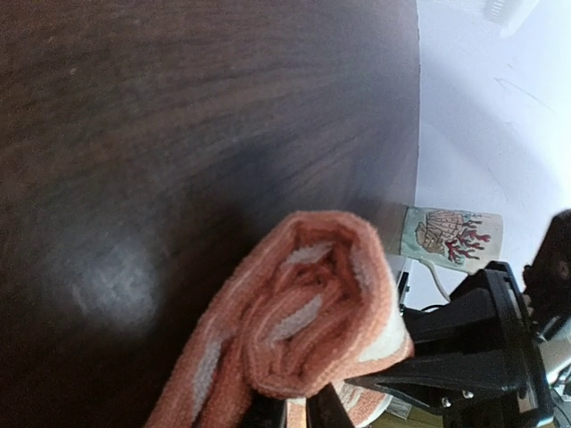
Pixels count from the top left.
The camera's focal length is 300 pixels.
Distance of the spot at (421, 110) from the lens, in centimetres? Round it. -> 46 cm
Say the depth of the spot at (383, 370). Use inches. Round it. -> 5 in
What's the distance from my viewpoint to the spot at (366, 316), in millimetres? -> 71 mm
